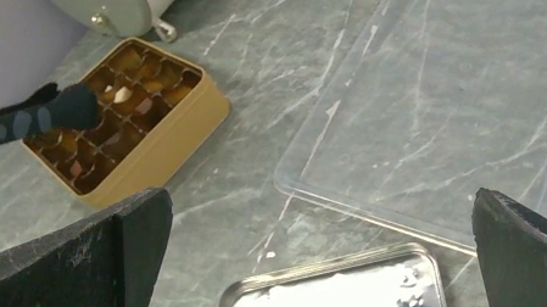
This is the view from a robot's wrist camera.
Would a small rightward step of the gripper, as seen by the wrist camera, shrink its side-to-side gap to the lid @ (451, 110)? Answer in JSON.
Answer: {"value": "yes"}
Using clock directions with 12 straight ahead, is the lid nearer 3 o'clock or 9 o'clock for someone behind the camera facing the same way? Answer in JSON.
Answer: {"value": "3 o'clock"}
